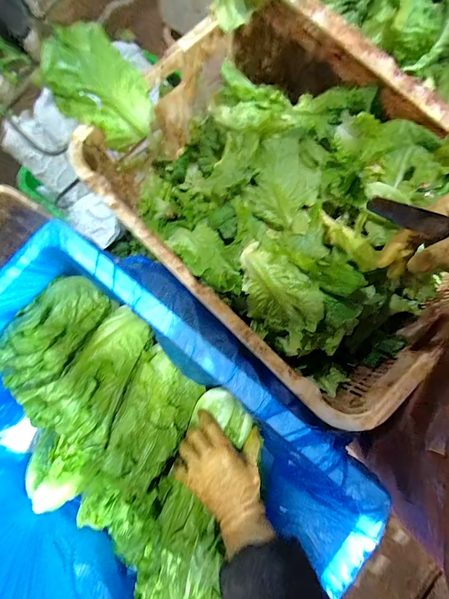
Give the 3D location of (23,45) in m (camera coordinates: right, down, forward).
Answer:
(-1.022, -1.292, 1.404)

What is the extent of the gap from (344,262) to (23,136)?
3.388 feet

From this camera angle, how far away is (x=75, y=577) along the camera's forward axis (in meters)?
0.41

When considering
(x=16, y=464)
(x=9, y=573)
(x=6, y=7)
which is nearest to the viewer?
(x=9, y=573)

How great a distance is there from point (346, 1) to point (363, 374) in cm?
73.6

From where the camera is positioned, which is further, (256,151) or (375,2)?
(375,2)

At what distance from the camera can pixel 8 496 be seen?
0.45m

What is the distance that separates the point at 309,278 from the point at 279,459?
0.28 meters

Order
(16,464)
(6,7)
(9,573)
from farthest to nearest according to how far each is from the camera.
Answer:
(6,7)
(16,464)
(9,573)

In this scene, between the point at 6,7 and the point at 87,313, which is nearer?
the point at 87,313

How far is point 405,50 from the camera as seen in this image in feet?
1.71

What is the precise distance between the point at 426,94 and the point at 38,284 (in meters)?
0.64

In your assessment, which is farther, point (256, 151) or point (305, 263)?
point (256, 151)

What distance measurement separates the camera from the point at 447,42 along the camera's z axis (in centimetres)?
55.9

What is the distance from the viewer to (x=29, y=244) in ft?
1.31

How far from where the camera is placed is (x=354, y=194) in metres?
0.43

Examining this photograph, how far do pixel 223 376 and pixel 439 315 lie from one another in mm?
410

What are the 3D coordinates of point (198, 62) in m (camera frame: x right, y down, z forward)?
(-0.049, -0.448, 0.522)

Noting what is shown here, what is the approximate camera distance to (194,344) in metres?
0.37

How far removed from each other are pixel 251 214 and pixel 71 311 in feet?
1.10

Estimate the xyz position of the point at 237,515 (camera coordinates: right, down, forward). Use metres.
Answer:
(0.017, 0.277, 0.354)

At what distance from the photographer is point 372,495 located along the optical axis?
33.6cm

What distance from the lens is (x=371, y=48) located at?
0.40 meters
